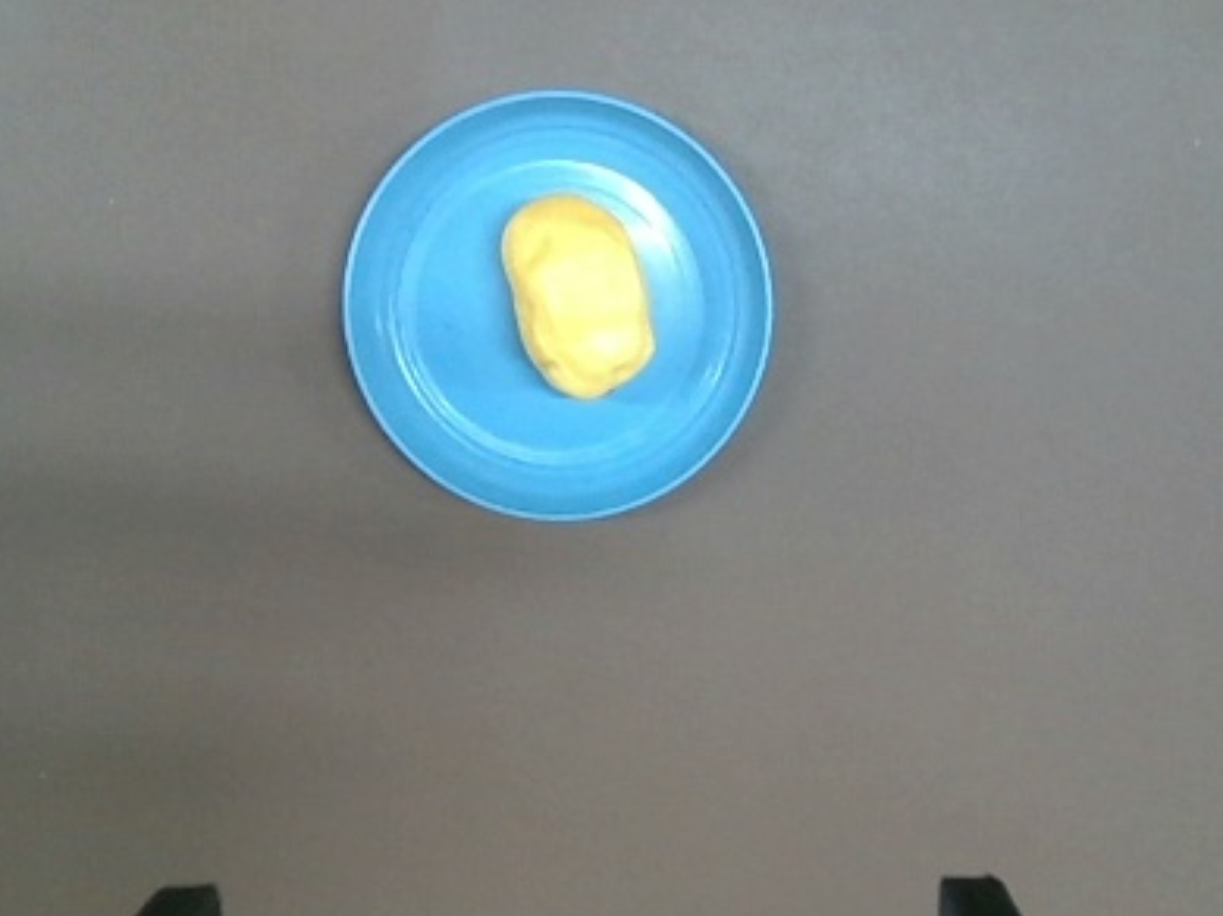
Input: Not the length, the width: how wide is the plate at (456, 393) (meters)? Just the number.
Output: 0.195
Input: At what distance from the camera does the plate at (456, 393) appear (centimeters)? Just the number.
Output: 57.8
